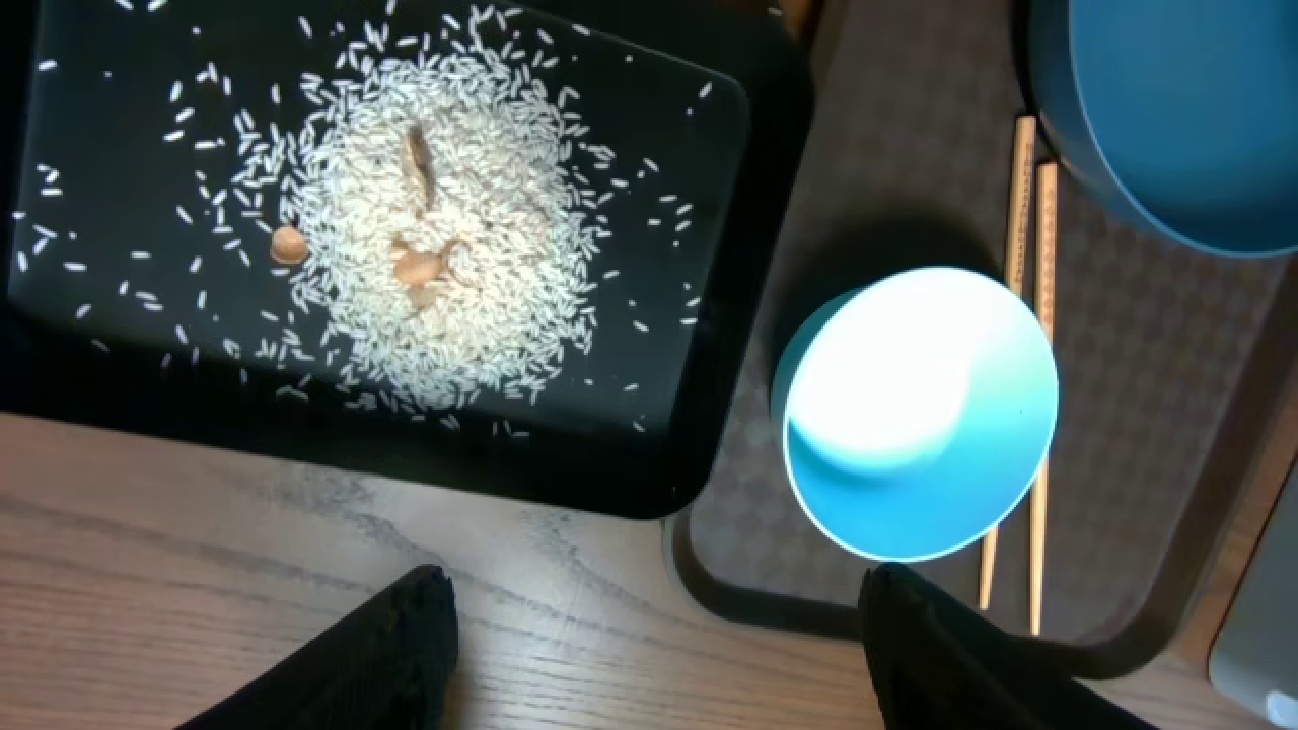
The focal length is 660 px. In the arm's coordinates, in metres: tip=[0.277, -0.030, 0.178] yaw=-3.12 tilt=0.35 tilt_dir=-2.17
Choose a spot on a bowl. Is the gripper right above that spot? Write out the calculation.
Bowl: at (917, 378)
Going straight down, the gripper lands at: (556, 370)
Offset right in the image ≈ 0.164 m
Offset up in the image ≈ -0.007 m
Image right, in the arm's axes = (cos(yaw), sin(yaw)) = (cos(-3.12), sin(-3.12)) = (-1.000, -0.022)
Image up, in the arm's axes = (-sin(yaw), cos(yaw)) = (0.022, -1.000)
Move = offset right × image right + offset up × image up = 0.164 × (-1.000, -0.022) + (-0.007) × (0.022, -1.000) = (-0.164, 0.003) m
New position = tip + move = (0.277, -0.030) + (-0.164, 0.003) = (0.113, -0.027) m
Length of the move = √((-0.164)² + 0.003²) = 0.164 m
Lined up (within 0.02 m)? 0.164 ≥ 0.02, so no
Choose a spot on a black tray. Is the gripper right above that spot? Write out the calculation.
Black tray: at (88, 118)
Going straight down, the gripper lands at: (556, 370)
Offset right in the image ≈ -0.161 m
Offset up in the image ≈ 0.092 m
Image right, in the arm's axes = (cos(yaw), sin(yaw)) = (cos(-3.12), sin(-3.12)) = (-1.000, -0.022)
Image up, in the arm's axes = (-sin(yaw), cos(yaw)) = (0.022, -1.000)
Move = offset right × image right + offset up × image up = -0.161 × (-1.000, -0.022) + 0.092 × (0.022, -1.000) = (0.163, -0.088) m
New position = tip + move = (0.277, -0.030) + (0.163, -0.088) = (0.440, -0.118) m
Length of the move = √(0.163² + (-0.088)²) = 0.185 m
Lined up (within 0.02 m)? 0.185 ≥ 0.02, so no
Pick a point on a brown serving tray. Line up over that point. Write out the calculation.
Brown serving tray: at (1173, 331)
Going straight down, the gripper lands at: (556, 370)
Offset right in the image ≈ 0.310 m
Offset up in the image ≈ 0.013 m
Image right, in the arm's axes = (cos(yaw), sin(yaw)) = (cos(-3.12), sin(-3.12)) = (-1.000, -0.022)
Image up, in the arm's axes = (-sin(yaw), cos(yaw)) = (0.022, -1.000)
Move = offset right × image right + offset up × image up = 0.310 × (-1.000, -0.022) + 0.013 × (0.022, -1.000) = (-0.310, -0.020) m
New position = tip + move = (0.277, -0.030) + (-0.310, -0.020) = (-0.033, -0.050) m
Length of the move = √((-0.310)² + (-0.020)²) = 0.311 m
Lined up before the move (within 0.02 m)? 0.311 ≥ 0.02, so no
